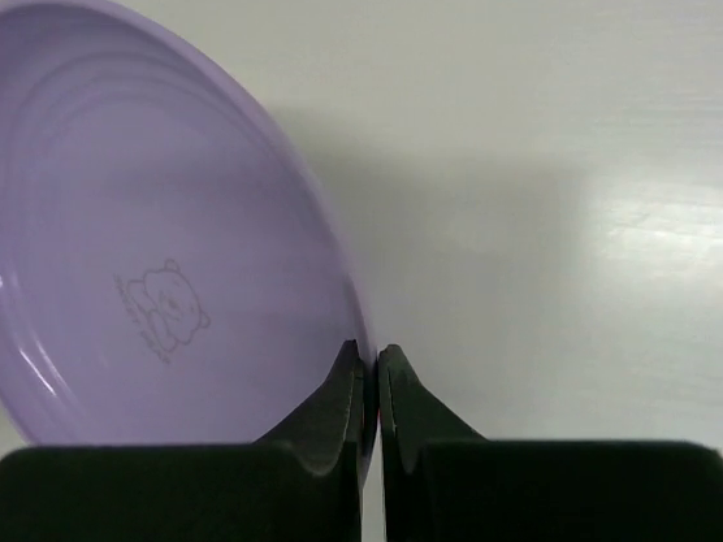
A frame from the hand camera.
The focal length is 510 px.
Q1. At what distance from the camera does pixel <447, 486> appear?
(A) 22 mm
(B) 33 mm
(C) 15 mm
(D) 50 mm
A1. B

Q2. Which of these two is further from the camera: pixel <38, 289>, pixel <170, 241>?
(A) pixel <38, 289>
(B) pixel <170, 241>
A2. A

Q3. How far back from the lens is pixel <251, 488>?
(A) 32 mm
(B) 18 mm
A3. A

Q4. Find the distance between pixel <360, 53> and the camera.
(A) 290 mm
(B) 180 mm
A4. A

